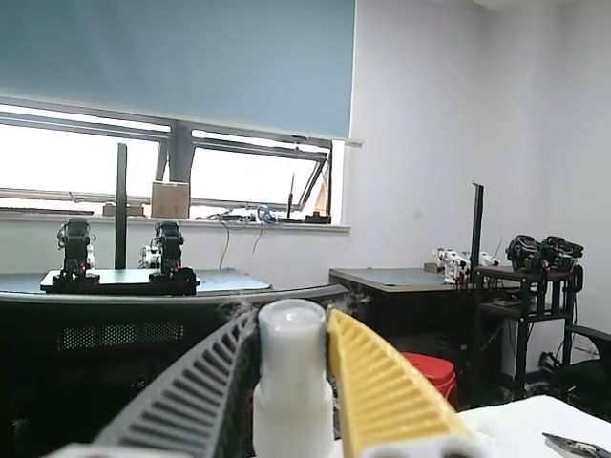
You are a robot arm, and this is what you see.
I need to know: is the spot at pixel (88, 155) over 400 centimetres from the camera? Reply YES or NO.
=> NO
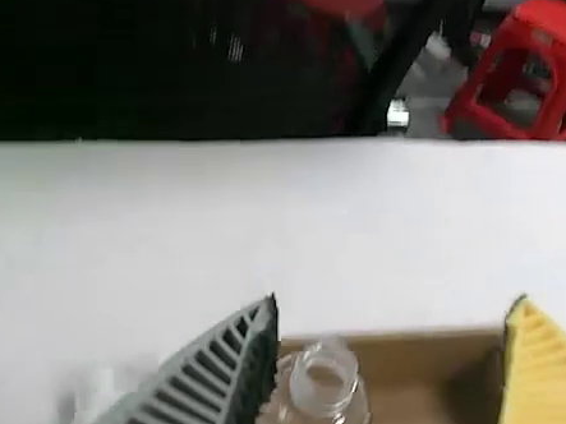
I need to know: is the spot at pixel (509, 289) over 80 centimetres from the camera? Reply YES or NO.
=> NO
